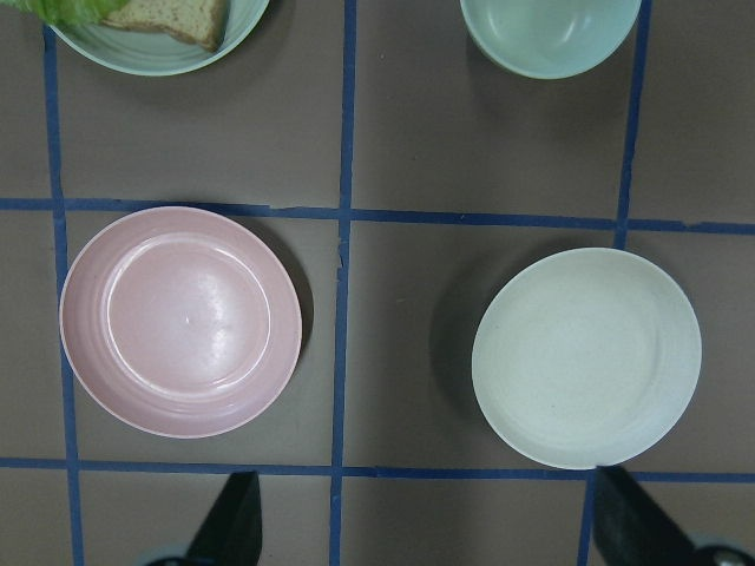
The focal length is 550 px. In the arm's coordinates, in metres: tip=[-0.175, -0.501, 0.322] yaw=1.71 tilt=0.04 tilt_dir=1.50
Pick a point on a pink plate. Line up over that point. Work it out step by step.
Pink plate: pixel (182, 315)
Going straight down, the gripper lands at: (381, 304)
Offset right in the picture ≈ -0.176 m
Offset up in the picture ≈ -0.005 m
Picture right, in the arm's axes = (cos(yaw), sin(yaw)) = (cos(1.71), sin(1.71)) = (-0.139, 0.990)
Picture up, in the arm's axes = (-sin(yaw), cos(yaw)) = (-0.990, -0.139)
Move = offset right * picture right + offset up * picture up = -0.176 * (-0.139, 0.990) + (-0.005) * (-0.990, -0.139) = (0.029, -0.174) m
Target = tip + move = (-0.175, -0.501) + (0.029, -0.174) = (-0.146, -0.675) m
Distance to move = sqrt(0.029^2 + (-0.174)^2) = 0.176 m
Already lined up (within 0.02 m)? 0.176 >= 0.02, so no
